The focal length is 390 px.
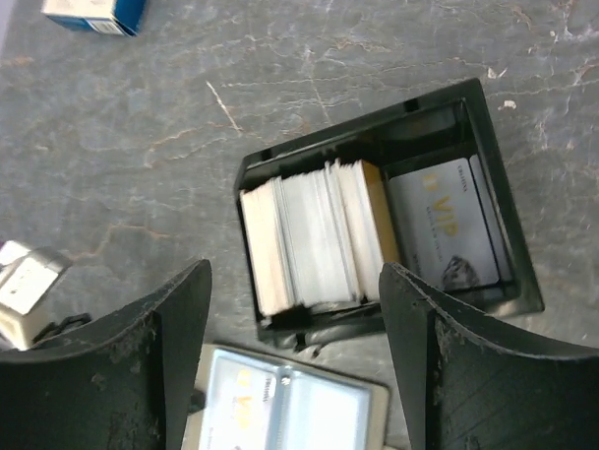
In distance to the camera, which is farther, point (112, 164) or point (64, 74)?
point (64, 74)

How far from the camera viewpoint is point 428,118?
21.1cm

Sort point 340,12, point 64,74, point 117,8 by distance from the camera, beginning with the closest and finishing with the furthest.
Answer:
point 340,12
point 117,8
point 64,74

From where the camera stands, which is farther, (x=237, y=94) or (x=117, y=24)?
(x=117, y=24)

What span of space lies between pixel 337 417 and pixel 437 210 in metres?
0.17

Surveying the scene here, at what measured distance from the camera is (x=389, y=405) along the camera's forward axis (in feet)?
0.90

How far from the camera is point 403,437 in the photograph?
26.8cm

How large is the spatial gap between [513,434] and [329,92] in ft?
0.94

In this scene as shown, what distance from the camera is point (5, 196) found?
471 millimetres

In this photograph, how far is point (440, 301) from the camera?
0.329 feet

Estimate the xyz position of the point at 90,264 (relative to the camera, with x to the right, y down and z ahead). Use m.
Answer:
(-0.219, 0.041, 0.402)

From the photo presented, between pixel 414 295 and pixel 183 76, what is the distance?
0.34m

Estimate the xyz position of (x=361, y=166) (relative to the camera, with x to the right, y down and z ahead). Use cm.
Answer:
(3.8, -3.6, 23.8)

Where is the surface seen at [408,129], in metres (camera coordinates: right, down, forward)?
(0.063, -0.055, 0.221)

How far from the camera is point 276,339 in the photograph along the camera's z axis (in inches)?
8.91

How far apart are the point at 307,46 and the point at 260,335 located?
235 mm

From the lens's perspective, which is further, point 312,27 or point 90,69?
point 90,69

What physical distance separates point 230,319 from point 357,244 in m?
0.15

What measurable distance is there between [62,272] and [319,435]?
8.78 inches

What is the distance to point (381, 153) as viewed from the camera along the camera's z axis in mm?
248

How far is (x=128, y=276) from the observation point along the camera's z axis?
1.247ft

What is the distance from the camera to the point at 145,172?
0.38m

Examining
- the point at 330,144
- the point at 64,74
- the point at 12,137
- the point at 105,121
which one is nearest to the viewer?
the point at 330,144
